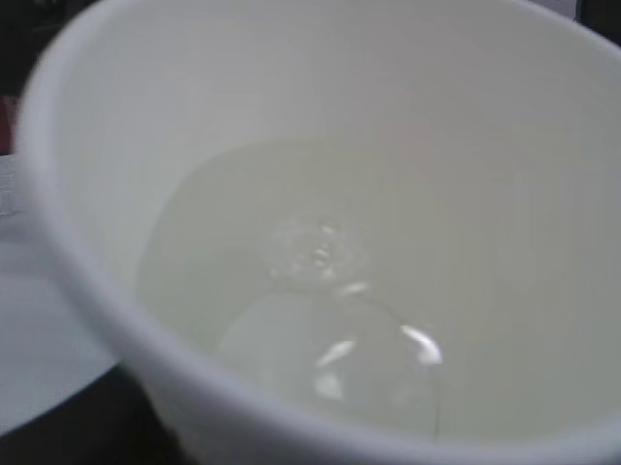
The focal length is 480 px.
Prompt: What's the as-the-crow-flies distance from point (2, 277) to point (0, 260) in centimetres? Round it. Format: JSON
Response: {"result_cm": 1}

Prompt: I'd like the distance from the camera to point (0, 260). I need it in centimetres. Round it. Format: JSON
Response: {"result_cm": 21}

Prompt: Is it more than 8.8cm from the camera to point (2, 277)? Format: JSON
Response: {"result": true}

